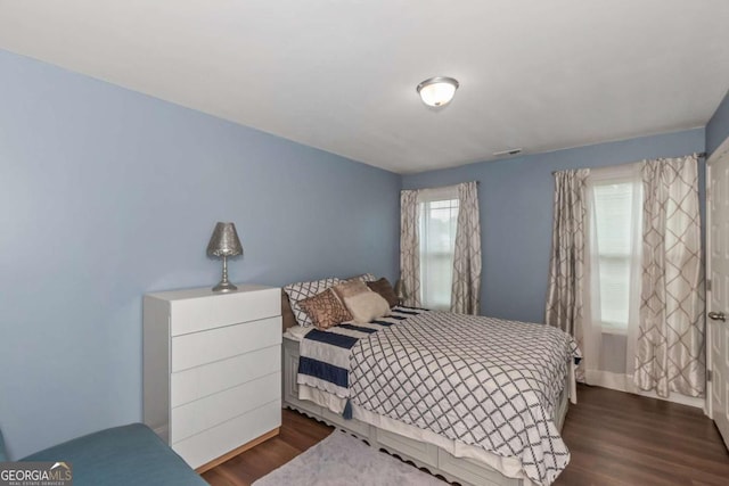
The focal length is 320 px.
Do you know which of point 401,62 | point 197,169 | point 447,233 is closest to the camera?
point 401,62

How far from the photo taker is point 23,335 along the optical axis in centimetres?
172

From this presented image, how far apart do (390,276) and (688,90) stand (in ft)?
11.0

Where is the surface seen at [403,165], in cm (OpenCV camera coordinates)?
(51, -101, 420)

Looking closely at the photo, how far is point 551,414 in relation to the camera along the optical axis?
6.28 ft

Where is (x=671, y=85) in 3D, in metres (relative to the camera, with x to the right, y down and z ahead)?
(1.97, -1.01, 2.06)

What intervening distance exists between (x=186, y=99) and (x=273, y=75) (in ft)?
2.63

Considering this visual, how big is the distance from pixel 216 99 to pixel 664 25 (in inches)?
100

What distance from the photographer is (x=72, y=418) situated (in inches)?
74.0

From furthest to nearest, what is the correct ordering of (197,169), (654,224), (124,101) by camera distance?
(654,224)
(197,169)
(124,101)

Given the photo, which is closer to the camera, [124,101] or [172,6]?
[172,6]

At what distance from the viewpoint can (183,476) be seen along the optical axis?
1.29m

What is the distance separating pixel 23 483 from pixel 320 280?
237 cm

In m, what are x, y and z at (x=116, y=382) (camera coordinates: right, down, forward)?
(-1.57, 0.89, 2.04)

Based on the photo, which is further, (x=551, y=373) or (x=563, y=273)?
(x=563, y=273)

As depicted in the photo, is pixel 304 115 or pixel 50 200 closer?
pixel 50 200

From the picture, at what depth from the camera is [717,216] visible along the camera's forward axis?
250 centimetres

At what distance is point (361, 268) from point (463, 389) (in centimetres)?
237

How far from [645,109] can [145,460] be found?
378 centimetres

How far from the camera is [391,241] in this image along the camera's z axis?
4590mm

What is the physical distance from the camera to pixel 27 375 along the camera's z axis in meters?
1.74

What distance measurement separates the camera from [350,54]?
66.2 inches

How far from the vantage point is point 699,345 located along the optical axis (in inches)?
108
